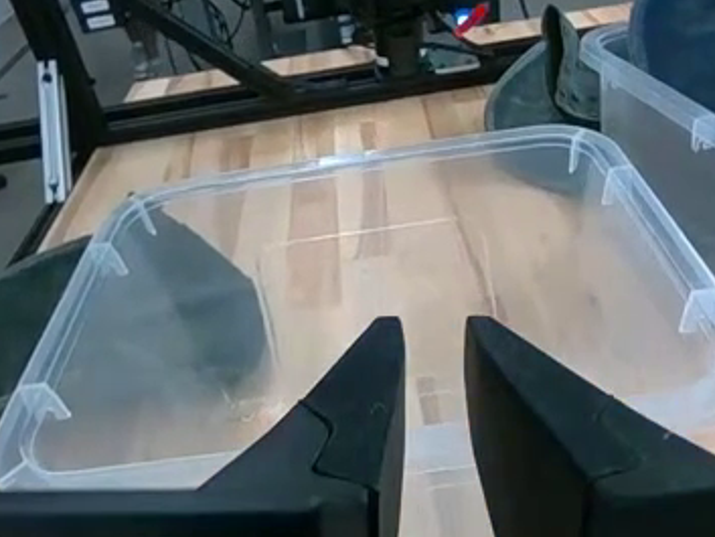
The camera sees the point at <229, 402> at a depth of 16.4 inches.
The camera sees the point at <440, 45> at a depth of 29.0 inches.
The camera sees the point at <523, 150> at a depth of 13.1 inches.
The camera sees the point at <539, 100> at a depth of 23.3 inches.
